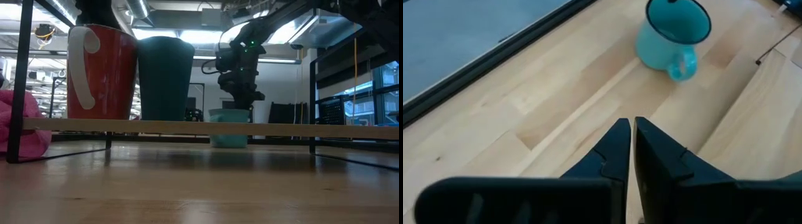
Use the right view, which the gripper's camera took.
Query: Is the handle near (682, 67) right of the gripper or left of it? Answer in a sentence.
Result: The lateral correction needed for the handle near (682, 67) is to the right.
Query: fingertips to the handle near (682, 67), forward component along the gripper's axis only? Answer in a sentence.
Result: Measured along the approach axis, the fingertips are short of the handle near (682, 67) by 289 millimeters.
